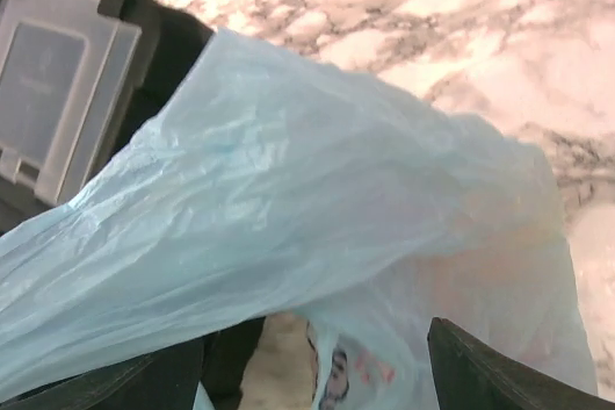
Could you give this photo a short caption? A crumpled pale-blue plastic bag is seen up close over a marble-patterned surface.
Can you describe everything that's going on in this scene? A thin, light-blue plastic bag fills most of the view, stretched and wrinkled across a pale surface with brownish marble veining. At the upper left is part of a black case with a translucent grey lid or panel. Two dark gripper fingers reach in from the bottom edge, and some faint printing shows on the lower part of the bag.
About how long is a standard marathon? About 42.2 kilometres (26.2 miles).
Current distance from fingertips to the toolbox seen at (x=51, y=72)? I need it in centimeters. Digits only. 22.6
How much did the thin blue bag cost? I can't tell what the bag cost, as nothing in the photo shows a price.
